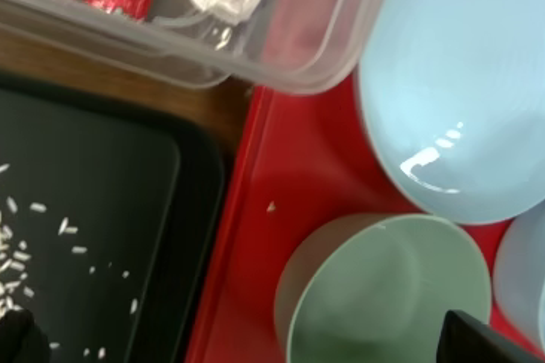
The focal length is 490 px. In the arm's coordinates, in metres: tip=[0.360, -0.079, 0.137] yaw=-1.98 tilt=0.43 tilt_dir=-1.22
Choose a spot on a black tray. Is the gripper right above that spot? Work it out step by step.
Black tray: pixel (112, 161)
Going straight down, the gripper lands at: (144, 188)
Gap right in the image ~ -0.015 m
Gap up in the image ~ 0.013 m
Image right, in the arm's axes = (cos(yaw), sin(yaw)) = (cos(-1.98), sin(-1.98)) = (-0.398, -0.917)
Image up, in the arm's axes = (-sin(yaw), cos(yaw)) = (0.917, -0.398)
Move = gap right * image right + gap up * image up = -0.015 * (-0.398, -0.917) + 0.013 * (0.917, -0.398) = (0.018, 0.009) m
New position = tip + move = (0.360, -0.079) + (0.018, 0.009) = (0.378, -0.070) m
Length of the move = sqrt(0.018**2 + 0.009**2) = 0.02012 m
Lined up (within 0.02 m)? 0.02012 >= 0.02, so no
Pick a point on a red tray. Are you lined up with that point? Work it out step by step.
Red tray: pixel (307, 173)
Going straight down, the gripper lands at: (144, 188)
Gap right in the image ~ 0.086 m
Gap up in the image ~ 0.003 m
Image right, in the arm's axes = (cos(yaw), sin(yaw)) = (cos(-1.98), sin(-1.98)) = (-0.398, -0.917)
Image up, in the arm's axes = (-sin(yaw), cos(yaw)) = (0.917, -0.398)
Move = gap right * image right + gap up * image up = 0.086 * (-0.398, -0.917) + 0.003 * (0.917, -0.398) = (-0.031, -0.080) m
New position = tip + move = (0.360, -0.079) + (-0.031, -0.080) = (0.329, -0.159) m
Length of the move = sqrt((-0.031)**2 + (-0.080)**2) = 0.086 m
Lined up (within 0.02 m)? 0.086 >= 0.02, so no
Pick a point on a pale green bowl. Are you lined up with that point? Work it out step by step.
Pale green bowl: pixel (383, 270)
Going straight down, the gripper lands at: (144, 188)
Gap right in the image ~ 0.135 m
Gap up in the image ~ -0.056 m
Image right, in the arm's axes = (cos(yaw), sin(yaw)) = (cos(-1.98), sin(-1.98)) = (-0.398, -0.917)
Image up, in the arm's axes = (-sin(yaw), cos(yaw)) = (0.917, -0.398)
Move = gap right * image right + gap up * image up = 0.135 * (-0.398, -0.917) + (-0.056) * (0.917, -0.398) = (-0.105, -0.102) m
New position = tip + move = (0.360, -0.079) + (-0.105, -0.102) = (0.255, -0.181) m
Length of the move = sqrt((-0.105)**2 + (-0.102)**2) = 0.146 m
Lined up (within 0.02 m)? 0.146 >= 0.02, so no
